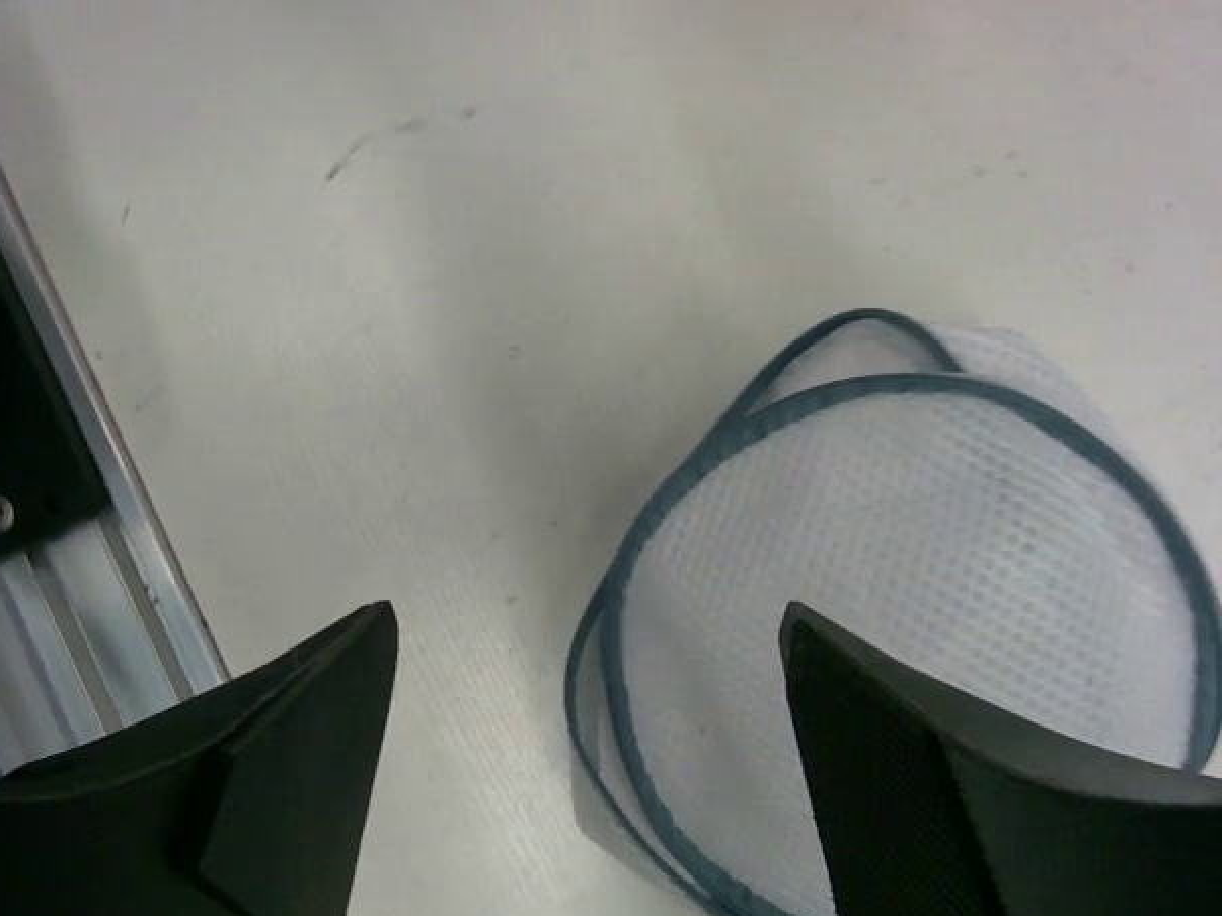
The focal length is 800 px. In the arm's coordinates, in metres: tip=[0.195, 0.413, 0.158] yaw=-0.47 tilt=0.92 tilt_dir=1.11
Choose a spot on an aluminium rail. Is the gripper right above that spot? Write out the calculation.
Aluminium rail: at (110, 619)
Going straight down, the gripper lands at: (596, 566)
Gap right in the image ~ -0.181 m
Gap up in the image ~ -0.019 m
Image right, in the arm's axes = (cos(yaw), sin(yaw)) = (cos(-0.47), sin(-0.47)) = (0.892, -0.453)
Image up, in the arm's axes = (-sin(yaw), cos(yaw)) = (0.453, 0.892)
Move = gap right * image right + gap up * image up = -0.181 * (0.892, -0.453) + (-0.019) * (0.453, 0.892) = (-0.170, 0.065) m
Target = tip + move = (0.195, 0.413) + (-0.170, 0.065) = (0.025, 0.478) m
Length of the move = sqrt((-0.170)**2 + 0.065**2) = 0.182 m
Lined up (within 0.02 m)? 0.182 >= 0.02, so no
